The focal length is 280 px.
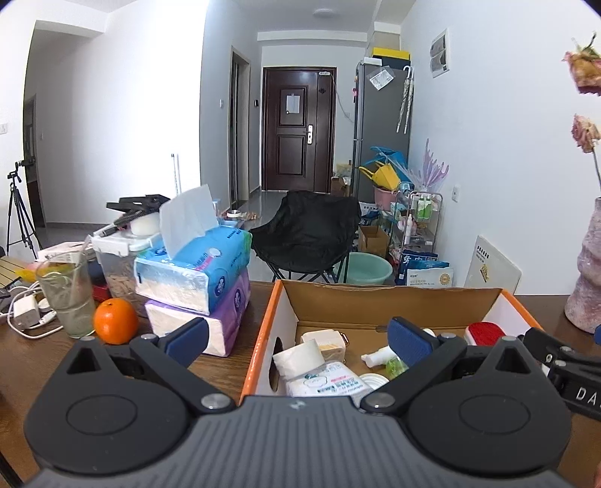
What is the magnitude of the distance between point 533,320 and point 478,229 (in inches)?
47.55

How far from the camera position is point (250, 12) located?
2.67 m

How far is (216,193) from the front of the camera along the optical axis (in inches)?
114.09

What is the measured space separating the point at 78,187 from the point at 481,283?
4.00 m

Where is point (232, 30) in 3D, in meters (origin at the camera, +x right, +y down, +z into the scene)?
(-0.798, -2.615, 2.511)

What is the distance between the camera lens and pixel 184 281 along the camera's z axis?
0.896 feet

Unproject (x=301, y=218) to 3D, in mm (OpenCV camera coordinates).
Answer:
(11, -184, 1638)

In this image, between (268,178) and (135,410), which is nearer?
(135,410)

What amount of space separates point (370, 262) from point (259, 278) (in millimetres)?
798

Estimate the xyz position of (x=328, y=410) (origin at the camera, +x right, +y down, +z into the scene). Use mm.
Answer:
(6, 36, 56)

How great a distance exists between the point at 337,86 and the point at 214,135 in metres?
2.33

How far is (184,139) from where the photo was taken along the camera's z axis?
230.5 cm

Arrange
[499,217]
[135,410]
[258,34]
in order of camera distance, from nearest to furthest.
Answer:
[135,410] < [499,217] < [258,34]

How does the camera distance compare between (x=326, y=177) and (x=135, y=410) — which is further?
(x=326, y=177)

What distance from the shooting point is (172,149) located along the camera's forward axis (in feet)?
7.71

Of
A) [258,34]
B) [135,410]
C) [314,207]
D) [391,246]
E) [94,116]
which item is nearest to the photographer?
[135,410]

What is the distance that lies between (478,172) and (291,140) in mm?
3502

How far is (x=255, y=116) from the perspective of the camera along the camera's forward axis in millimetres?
3918

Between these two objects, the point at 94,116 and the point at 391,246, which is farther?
the point at 94,116

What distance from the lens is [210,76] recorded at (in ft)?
7.54

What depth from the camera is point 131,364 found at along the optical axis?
3.09 inches

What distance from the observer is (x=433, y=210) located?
5.703 ft

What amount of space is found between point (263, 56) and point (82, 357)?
484.8 cm
